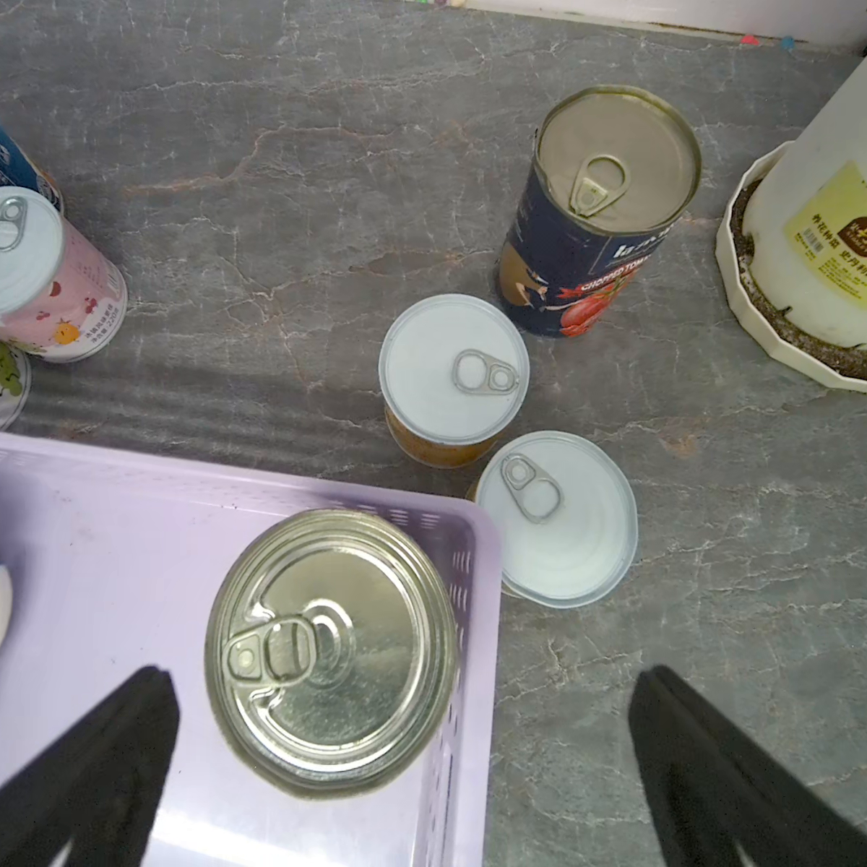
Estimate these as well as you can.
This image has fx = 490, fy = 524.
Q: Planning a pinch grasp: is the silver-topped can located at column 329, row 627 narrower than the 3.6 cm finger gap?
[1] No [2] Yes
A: [1]
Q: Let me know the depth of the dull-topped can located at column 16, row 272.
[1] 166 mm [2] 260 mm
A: [2]
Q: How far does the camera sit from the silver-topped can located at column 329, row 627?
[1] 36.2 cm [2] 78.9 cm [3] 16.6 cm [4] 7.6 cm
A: [3]
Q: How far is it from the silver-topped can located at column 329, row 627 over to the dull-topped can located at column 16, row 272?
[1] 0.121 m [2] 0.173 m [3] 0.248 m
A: [3]
